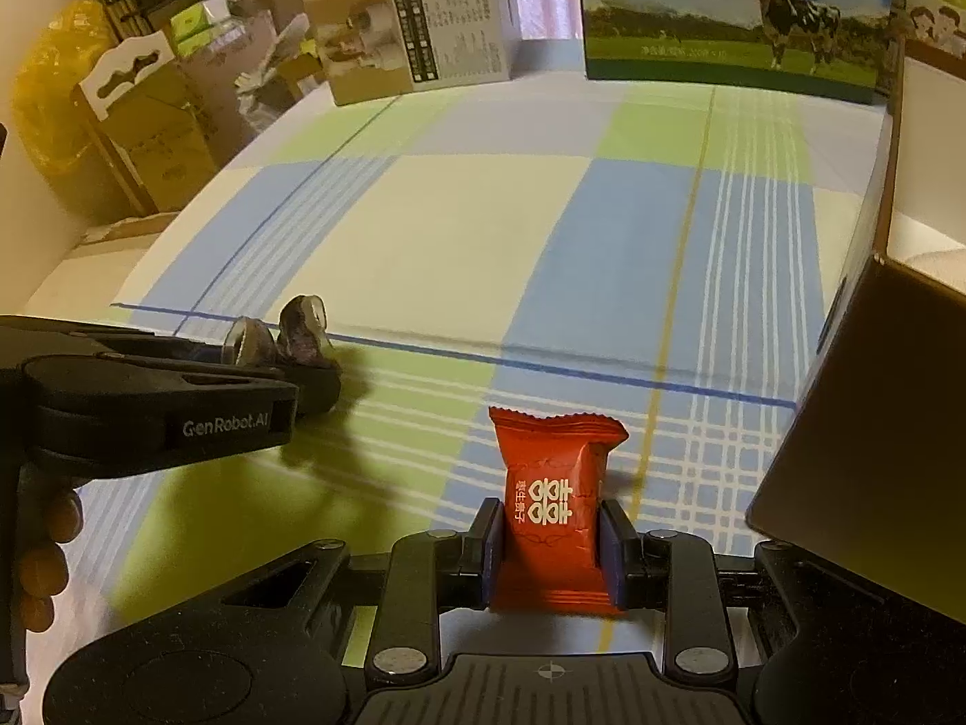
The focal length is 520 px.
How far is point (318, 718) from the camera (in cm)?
4.4
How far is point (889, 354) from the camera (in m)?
0.085
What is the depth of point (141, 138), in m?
0.774
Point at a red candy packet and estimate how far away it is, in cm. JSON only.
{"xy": [553, 457], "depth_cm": 14.1}
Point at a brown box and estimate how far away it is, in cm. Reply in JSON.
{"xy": [936, 463], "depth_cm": 9.3}
